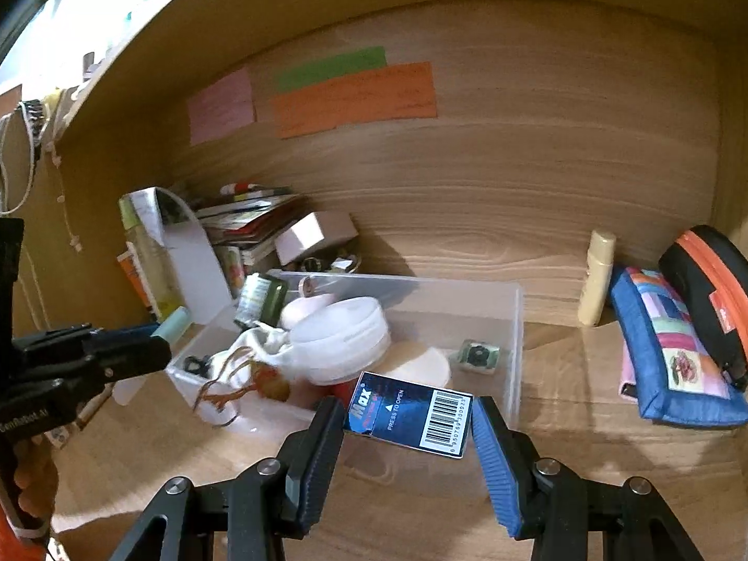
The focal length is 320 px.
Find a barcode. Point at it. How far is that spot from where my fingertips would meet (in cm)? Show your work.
Where the fingertips would meet: at (407, 415), depth: about 12.9 cm
Barcode: at (443, 430), depth: about 11.5 cm
Ahead = object depth - fingertip depth = 11.5 - 12.9 = -1.4 cm
Right of the fingertips: about 1.3 cm
Down from the fingertips: about 0.2 cm
Total distance = sqrt(ahead^2 + right^2 + down^2) = sqrt((-1.4)^2 + 1.3^2 + 0.2^2) = 1.9 cm
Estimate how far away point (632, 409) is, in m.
0.219
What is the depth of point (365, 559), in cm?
16.0
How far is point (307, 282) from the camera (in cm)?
28.0
